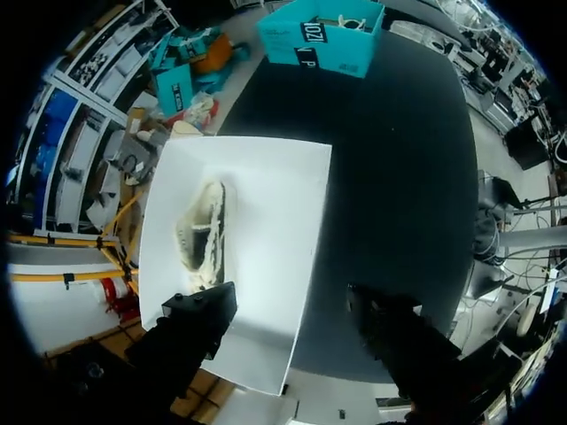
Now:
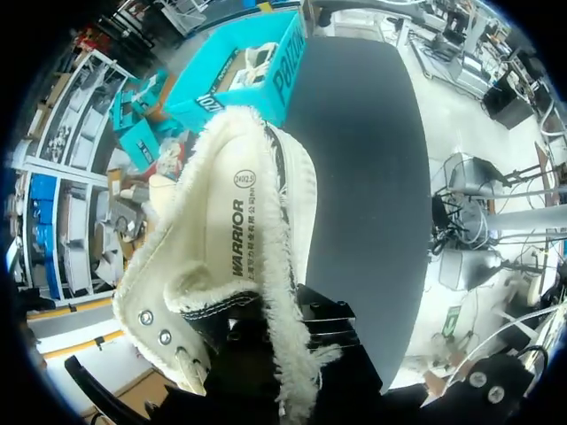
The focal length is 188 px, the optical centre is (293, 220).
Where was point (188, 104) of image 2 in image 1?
[291, 25]
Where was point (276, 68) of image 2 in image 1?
[376, 31]
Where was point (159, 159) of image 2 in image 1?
[189, 109]
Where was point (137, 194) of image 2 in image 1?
[155, 138]
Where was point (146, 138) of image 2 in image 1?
[183, 83]
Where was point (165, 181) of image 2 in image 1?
[190, 129]
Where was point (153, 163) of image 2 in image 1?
[181, 111]
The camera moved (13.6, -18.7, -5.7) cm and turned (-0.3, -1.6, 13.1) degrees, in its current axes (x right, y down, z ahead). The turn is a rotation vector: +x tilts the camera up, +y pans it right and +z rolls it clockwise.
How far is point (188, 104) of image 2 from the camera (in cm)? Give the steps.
Same point in image 1: (291, 25)
Lens distortion: too large to triangulate
Depth by eye: about 31.5 cm
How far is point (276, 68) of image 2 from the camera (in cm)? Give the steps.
Same point in image 1: (376, 31)
Lens distortion: too large to triangulate
Depth by eye: about 29.3 cm
